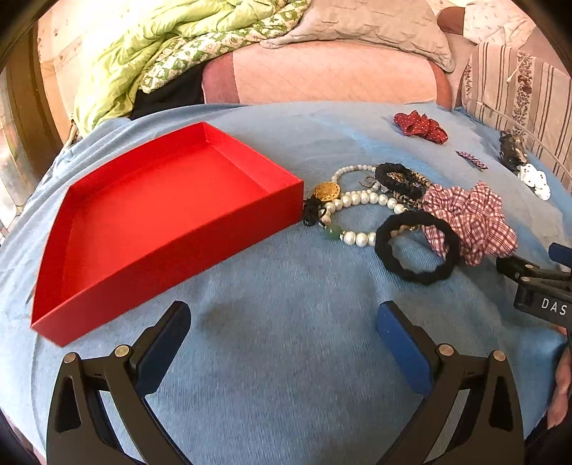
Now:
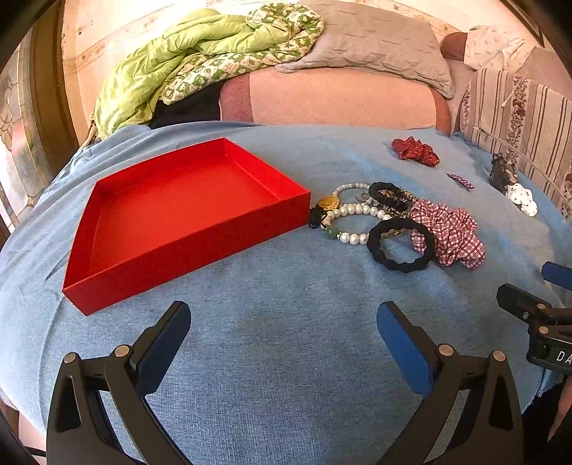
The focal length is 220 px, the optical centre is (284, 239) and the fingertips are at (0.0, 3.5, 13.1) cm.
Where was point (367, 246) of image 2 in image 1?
[376, 252]
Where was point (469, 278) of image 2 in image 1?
[496, 283]
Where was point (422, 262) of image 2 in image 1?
[445, 270]
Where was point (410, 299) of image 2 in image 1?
[427, 310]
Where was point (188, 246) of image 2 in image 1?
[168, 256]
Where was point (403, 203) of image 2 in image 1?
[417, 188]
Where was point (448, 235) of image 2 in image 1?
[470, 230]
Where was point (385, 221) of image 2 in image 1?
[397, 216]
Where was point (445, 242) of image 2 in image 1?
[469, 239]
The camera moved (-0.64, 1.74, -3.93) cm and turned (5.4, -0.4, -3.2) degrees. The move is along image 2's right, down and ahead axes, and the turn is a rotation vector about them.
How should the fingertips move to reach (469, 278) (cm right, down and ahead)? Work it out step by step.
Same point in image 1: (496, 283)
Lens distortion: too large to triangulate
Depth by eye: about 14.7 cm
Right of the camera: about 17.1 cm
Down from the camera: about 3.6 cm
Offset = (right, down, depth) - fingertips = (17.1, 3.6, 14.7) - (0.0, 3.5, 13.1) = (17.1, 0.1, 1.6) cm
Between the fingers? no
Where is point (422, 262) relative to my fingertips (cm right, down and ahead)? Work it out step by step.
Same point in image 1: (445, 270)
Lens distortion: too large to triangulate
Depth by eye: about 15.1 cm
Right of the camera: about 11.1 cm
Down from the camera: about 1.9 cm
Offset = (right, down, depth) - fingertips = (11.1, 1.9, 15.1) - (0.0, 3.5, 13.1) = (11.1, -1.6, 2.0) cm
Between the fingers? no
